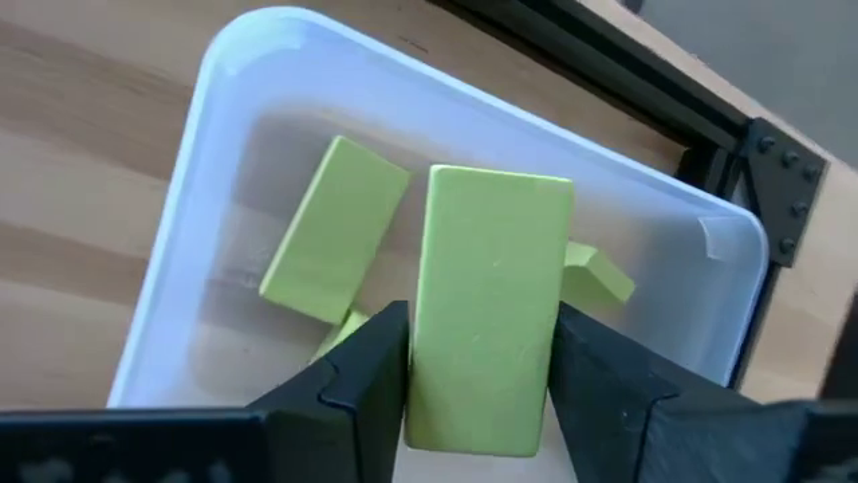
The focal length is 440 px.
Up or down in the image to point at the light green brick at column 489, row 309? Tell me briefly. Camera frame says up.
